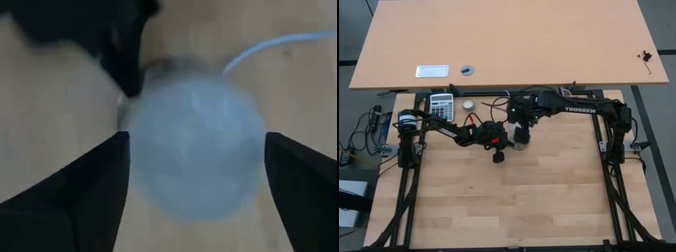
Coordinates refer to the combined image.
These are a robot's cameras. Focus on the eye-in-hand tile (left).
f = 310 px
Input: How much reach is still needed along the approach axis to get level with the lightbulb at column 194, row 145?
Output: Roughly 0.011 metres ahead of the tips.
